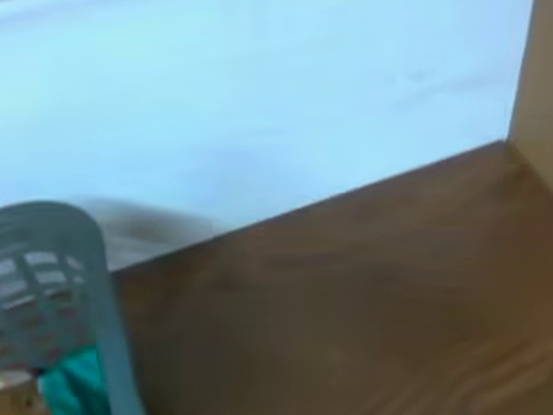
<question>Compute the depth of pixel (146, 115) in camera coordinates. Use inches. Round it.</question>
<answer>approximately 26 inches</answer>
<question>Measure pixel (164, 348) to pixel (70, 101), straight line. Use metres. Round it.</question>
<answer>approximately 0.30 metres</answer>
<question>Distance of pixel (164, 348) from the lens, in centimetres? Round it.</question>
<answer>approximately 71 centimetres</answer>
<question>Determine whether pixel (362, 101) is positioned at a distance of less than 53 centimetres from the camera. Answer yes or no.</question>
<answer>no</answer>
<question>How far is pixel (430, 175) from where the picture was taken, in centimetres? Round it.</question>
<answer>approximately 83 centimetres</answer>
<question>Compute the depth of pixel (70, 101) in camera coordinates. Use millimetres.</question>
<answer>approximately 623 millimetres</answer>
